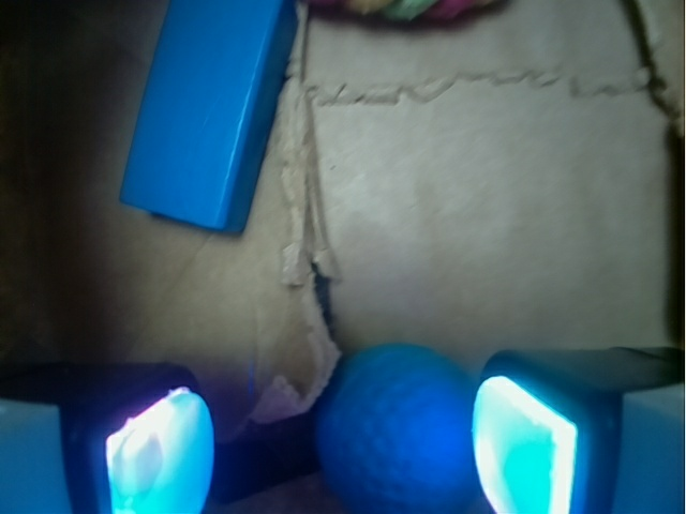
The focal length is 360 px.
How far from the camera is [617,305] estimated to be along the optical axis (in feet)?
0.323

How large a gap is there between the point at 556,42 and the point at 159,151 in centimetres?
11.4

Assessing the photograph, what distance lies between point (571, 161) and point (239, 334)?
107 mm

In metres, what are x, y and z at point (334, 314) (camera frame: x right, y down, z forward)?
(0.003, 0.015, 0.101)

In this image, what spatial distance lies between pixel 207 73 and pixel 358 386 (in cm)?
8.1

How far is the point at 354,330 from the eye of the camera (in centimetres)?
10.1

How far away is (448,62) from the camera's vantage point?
9.6cm

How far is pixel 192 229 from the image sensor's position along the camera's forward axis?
0.101 meters

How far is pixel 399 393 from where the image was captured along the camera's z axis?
0.073 m

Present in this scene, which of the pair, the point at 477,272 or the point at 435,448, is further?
the point at 477,272

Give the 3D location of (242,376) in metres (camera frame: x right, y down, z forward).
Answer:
(-0.024, 0.033, 0.100)

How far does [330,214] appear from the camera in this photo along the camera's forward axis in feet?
0.325

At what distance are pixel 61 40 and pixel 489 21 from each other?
5.06 inches

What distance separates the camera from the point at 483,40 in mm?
95

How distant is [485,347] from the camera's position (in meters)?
0.101

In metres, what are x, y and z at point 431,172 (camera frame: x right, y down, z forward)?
(0.029, -0.025, 0.098)

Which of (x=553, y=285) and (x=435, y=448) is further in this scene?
(x=553, y=285)

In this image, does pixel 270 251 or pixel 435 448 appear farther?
pixel 270 251

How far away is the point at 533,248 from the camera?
98mm

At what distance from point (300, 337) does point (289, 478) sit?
4.3 centimetres

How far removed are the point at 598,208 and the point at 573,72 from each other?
1.58 inches
